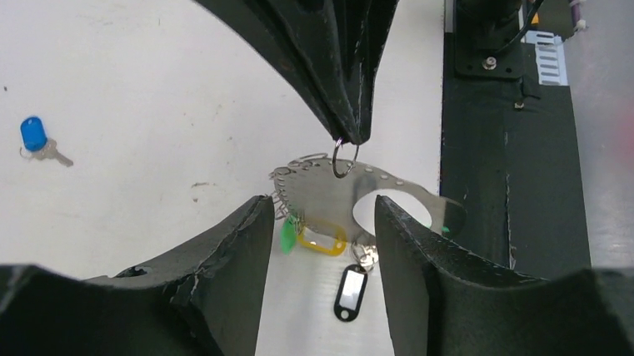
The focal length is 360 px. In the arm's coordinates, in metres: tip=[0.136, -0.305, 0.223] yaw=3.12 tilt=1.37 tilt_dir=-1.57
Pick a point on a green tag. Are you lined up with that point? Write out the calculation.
Green tag: at (288, 234)
Going straight down, the gripper lands at: (358, 283)
Error right in the picture ≈ -0.061 m
Error up in the picture ≈ 0.042 m
Picture right, in the arm's axes = (cos(yaw), sin(yaw)) = (cos(3.12), sin(3.12)) = (-1.000, 0.022)
Picture up, in the arm's axes = (-sin(yaw), cos(yaw)) = (-0.022, -1.000)
Move = error right × picture right + error up × picture up = -0.061 × (-1.000, 0.022) + 0.042 × (-0.022, -1.000) = (0.060, -0.043) m
New position = tip + move = (0.136, -0.305) + (0.060, -0.043) = (0.196, -0.348) m
Length of the move = √(0.060² + (-0.043)²) = 0.074 m
Lined up (within 0.02 m)? 0.074 ≥ 0.02, so no
